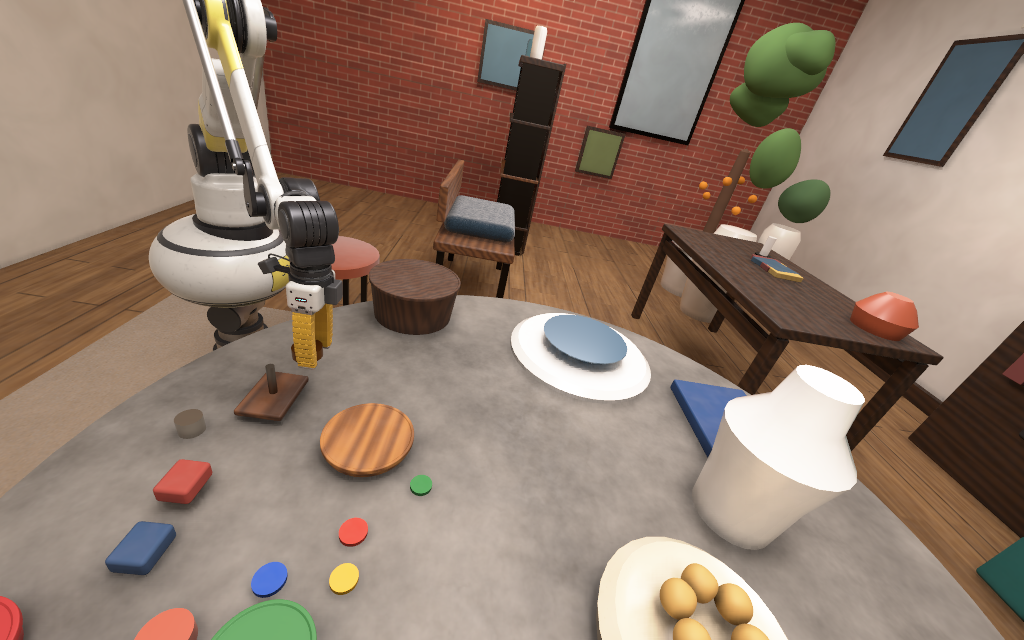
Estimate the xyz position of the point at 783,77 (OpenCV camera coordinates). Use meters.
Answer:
(1.968, -1.757, 2.875)

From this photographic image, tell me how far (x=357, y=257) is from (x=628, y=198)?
12.546ft

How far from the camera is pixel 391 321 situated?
3.691 ft

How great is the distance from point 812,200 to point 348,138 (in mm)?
4531

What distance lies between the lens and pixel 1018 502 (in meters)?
1.99

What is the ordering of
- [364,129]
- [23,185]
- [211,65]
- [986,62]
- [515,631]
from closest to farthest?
[515,631]
[211,65]
[23,185]
[986,62]
[364,129]

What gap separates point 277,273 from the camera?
1085mm

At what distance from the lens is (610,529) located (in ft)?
2.43

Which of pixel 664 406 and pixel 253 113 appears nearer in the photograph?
pixel 253 113

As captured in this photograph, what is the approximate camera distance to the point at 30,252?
2329 millimetres

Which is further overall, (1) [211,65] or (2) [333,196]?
(2) [333,196]

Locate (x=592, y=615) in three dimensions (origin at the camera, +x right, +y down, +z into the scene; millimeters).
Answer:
(124, 455, 610)

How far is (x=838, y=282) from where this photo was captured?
3747mm

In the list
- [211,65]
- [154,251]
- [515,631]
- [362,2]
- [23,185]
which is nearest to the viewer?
[515,631]

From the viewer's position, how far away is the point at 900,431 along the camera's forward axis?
2580mm

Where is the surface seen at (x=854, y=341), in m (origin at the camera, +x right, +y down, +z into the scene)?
(1.443, 0.091, 1.672)

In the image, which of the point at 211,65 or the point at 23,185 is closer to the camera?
the point at 211,65

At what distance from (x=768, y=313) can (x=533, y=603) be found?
164.5 cm

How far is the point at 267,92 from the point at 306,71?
1.678 ft

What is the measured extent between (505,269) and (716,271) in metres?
1.24

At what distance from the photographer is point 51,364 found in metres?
1.72

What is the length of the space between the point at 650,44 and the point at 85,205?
4.92 metres

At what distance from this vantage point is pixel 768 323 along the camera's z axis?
67.23 inches
